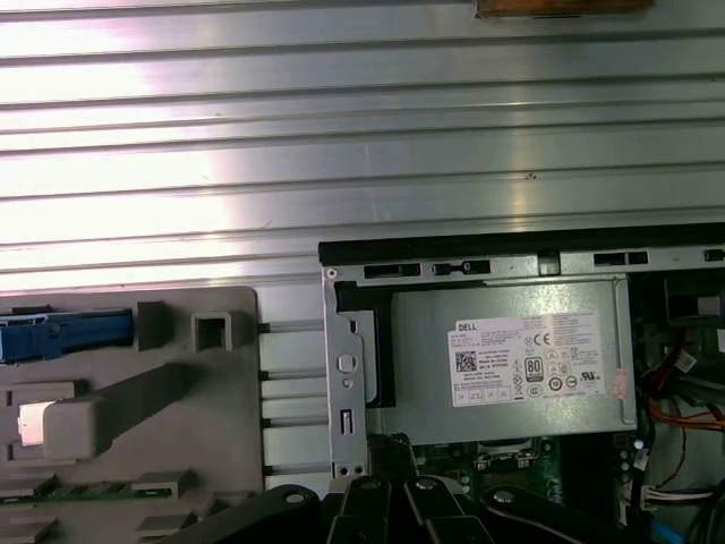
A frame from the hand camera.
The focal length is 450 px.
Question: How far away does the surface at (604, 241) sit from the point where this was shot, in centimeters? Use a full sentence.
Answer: In this image, the depth of the surface at (604, 241) is roughly 21.5 cm.

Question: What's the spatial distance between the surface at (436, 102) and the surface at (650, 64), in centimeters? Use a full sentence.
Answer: From the surface at (436, 102) to the surface at (650, 64) it is 19.4 cm.

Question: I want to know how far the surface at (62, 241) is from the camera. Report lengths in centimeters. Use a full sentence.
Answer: Seen from the camera, the surface at (62, 241) lies at a depth of 37.6 cm.

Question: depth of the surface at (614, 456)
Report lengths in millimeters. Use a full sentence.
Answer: In camera coordinates, the surface at (614, 456) has a depth of 355 mm.

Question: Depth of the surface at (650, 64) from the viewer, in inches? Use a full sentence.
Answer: From the lens, the surface at (650, 64) is about 15.4 in away.

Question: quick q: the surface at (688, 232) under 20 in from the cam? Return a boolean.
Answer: True

